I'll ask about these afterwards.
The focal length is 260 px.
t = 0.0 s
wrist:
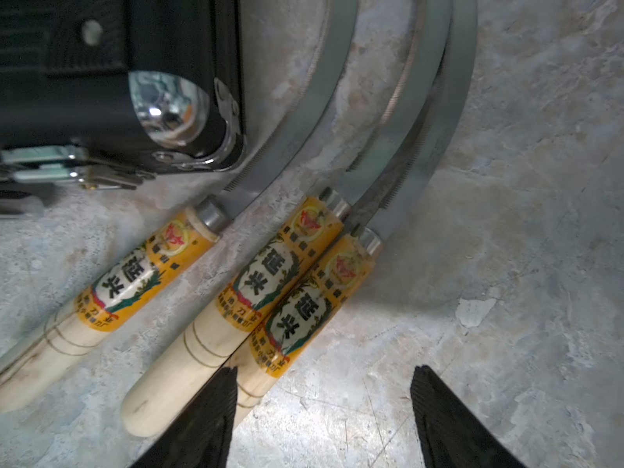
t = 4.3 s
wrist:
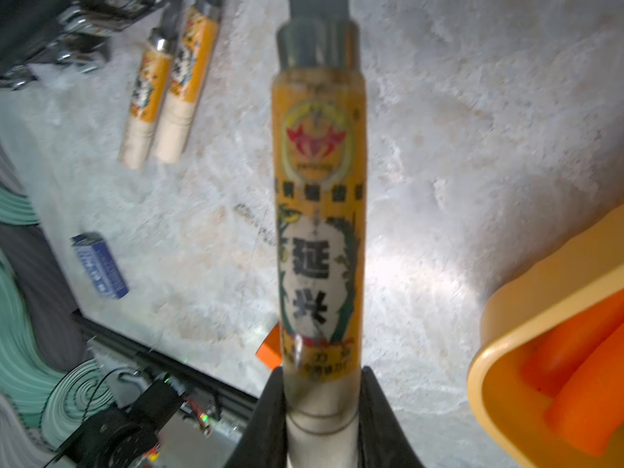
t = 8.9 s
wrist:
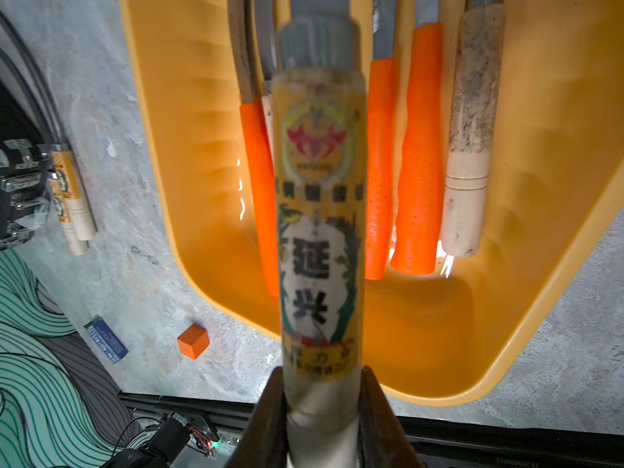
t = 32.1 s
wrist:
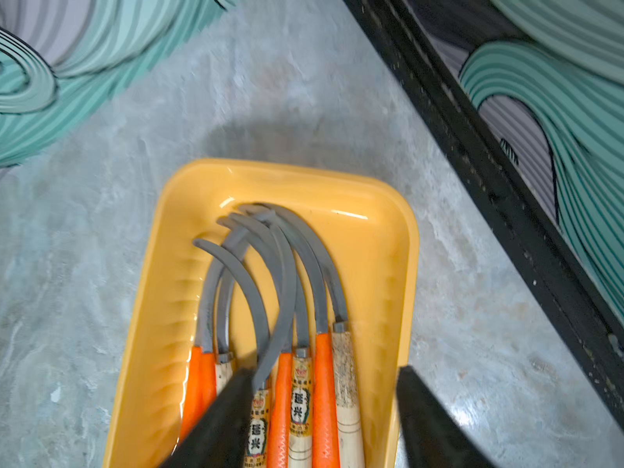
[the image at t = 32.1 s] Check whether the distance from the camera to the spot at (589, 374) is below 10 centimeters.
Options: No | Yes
No

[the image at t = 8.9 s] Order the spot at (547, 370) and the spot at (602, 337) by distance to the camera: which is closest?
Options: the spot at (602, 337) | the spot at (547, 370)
the spot at (602, 337)

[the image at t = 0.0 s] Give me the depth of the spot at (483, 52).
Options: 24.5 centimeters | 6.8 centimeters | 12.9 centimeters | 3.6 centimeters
12.9 centimeters

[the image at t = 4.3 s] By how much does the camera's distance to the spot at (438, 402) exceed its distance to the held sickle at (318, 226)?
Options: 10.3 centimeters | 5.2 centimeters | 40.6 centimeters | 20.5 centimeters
20.5 centimeters

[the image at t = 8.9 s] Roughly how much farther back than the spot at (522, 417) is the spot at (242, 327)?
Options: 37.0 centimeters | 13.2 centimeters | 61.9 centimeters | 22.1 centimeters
13.2 centimeters

